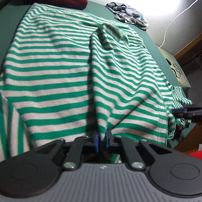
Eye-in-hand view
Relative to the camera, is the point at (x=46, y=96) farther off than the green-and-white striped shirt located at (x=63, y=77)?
No
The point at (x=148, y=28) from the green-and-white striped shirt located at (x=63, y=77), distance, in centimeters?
96.5 cm
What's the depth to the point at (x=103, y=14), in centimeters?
42.8 cm
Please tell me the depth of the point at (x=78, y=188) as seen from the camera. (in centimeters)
4.1 cm
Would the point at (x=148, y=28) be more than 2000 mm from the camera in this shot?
No
